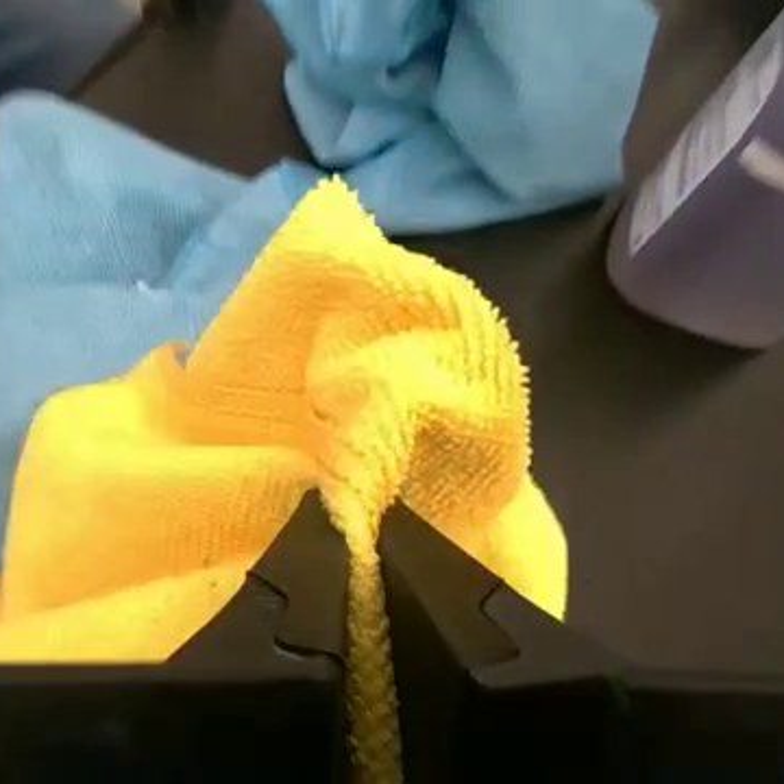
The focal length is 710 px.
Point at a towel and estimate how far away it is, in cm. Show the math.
Location: (460, 96)
Edge pixels: (297, 116), (628, 116)
Apparent size = 628 - 297 = 331 px
Real size ≈ 15.7 cm
Distance from the camera = focal length * real size / apparent size = 710 * 15.7 / 331 = 33.7 cm
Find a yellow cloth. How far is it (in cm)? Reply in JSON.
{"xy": [345, 390], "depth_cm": 11.3}
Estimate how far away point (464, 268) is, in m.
0.341
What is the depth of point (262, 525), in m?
0.111
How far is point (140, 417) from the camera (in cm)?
14.3
